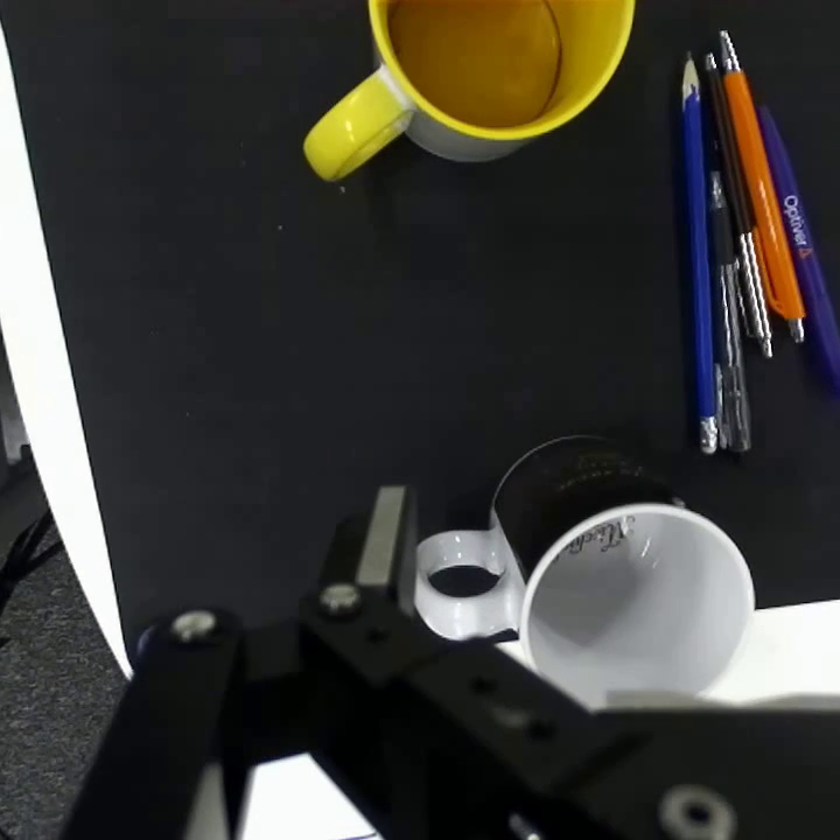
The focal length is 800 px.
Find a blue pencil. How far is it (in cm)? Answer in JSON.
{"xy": [690, 71], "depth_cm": 34.4}
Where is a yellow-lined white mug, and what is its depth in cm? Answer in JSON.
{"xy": [384, 112], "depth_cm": 25.9}
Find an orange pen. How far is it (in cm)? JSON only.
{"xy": [783, 295], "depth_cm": 36.5}
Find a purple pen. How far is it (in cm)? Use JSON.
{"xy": [798, 231], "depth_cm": 35.7}
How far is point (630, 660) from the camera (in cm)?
34.0
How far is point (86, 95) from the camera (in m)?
0.32
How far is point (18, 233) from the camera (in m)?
0.34
